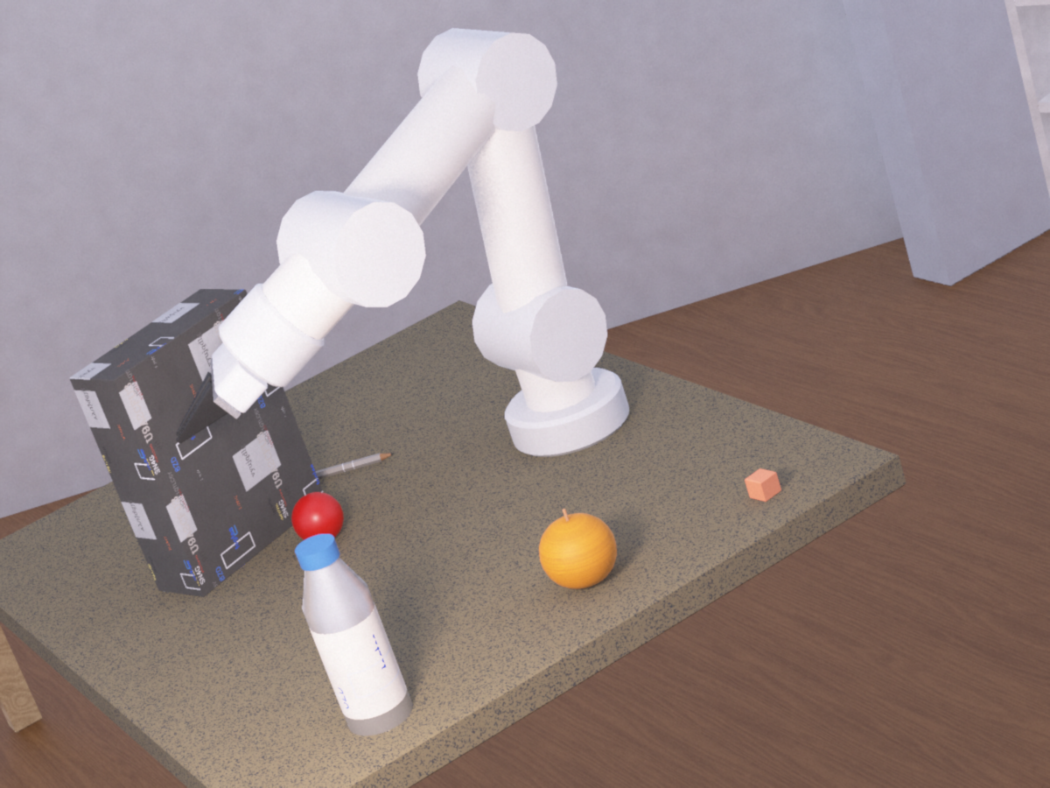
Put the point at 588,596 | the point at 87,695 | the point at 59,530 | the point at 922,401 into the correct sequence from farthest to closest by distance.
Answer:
the point at 922,401 > the point at 59,530 > the point at 87,695 > the point at 588,596

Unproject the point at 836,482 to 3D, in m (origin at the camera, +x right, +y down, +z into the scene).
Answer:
(0.248, 0.071, 1.894)

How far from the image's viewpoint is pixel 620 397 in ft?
6.917

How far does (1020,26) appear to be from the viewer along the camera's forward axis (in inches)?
122.69

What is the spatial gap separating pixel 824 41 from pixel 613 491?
8.271 feet

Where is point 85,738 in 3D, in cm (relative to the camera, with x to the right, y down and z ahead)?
(-68.8, 53.9, 371.1)

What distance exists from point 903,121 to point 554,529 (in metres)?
2.447

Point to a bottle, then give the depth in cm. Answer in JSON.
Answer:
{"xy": [351, 640], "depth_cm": 172.6}

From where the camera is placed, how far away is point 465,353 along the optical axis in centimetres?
237.8

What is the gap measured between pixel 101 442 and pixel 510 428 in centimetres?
36.1

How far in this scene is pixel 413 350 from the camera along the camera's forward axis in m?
2.427

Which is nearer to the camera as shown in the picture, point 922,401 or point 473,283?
point 922,401

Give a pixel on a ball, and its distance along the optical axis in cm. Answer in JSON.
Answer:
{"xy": [317, 516], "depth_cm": 205.4}

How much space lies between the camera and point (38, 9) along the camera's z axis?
424.9 cm

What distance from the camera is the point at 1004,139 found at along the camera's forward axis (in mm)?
4244

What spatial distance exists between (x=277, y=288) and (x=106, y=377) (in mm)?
211

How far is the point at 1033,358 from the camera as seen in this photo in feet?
12.787

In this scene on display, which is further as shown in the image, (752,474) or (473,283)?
(473,283)

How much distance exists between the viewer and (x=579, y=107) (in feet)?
14.383
